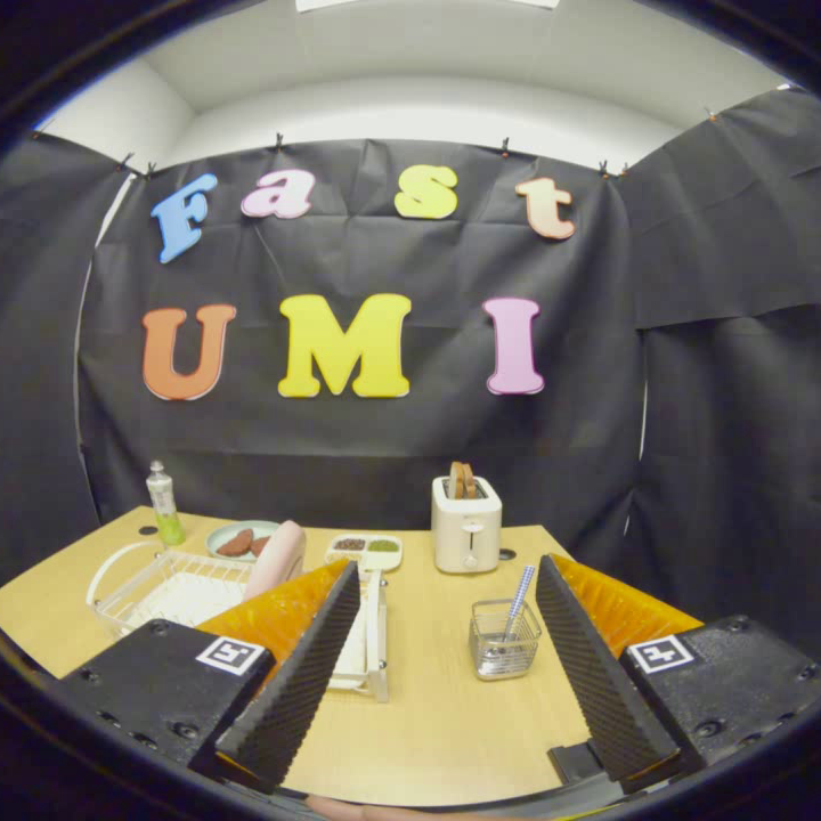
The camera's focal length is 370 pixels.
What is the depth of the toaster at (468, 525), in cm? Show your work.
Real span ≈ 11.9 cm
Endpoints: (431, 525), (500, 525)
Span in the image = 500 − 431 = 69 px
Depth = focal length × real span ÷ span in the image = 370 × 11.9 ÷ 69 = 63.8 cm
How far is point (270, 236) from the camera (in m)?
0.81
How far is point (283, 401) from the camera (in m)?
0.87
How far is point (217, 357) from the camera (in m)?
0.82
